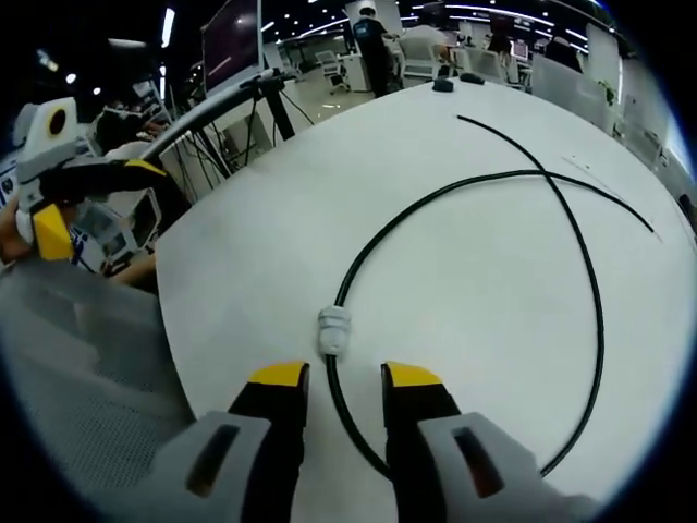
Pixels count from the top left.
Say which is more distant from the camera: the surface at (x=480, y=199) or the gland at (x=332, y=330).
=> The surface at (x=480, y=199).
Could you estimate how far the surface at (x=290, y=272) is from the camera? Round it.
=> 20 centimetres.
For this image, is the camera closer to the surface at (x=216, y=361) or not, when compared with the surface at (x=399, y=84)?
=> Yes.
How far is the surface at (x=476, y=251) from me, looking through this camera? Round it.
=> 17 centimetres.
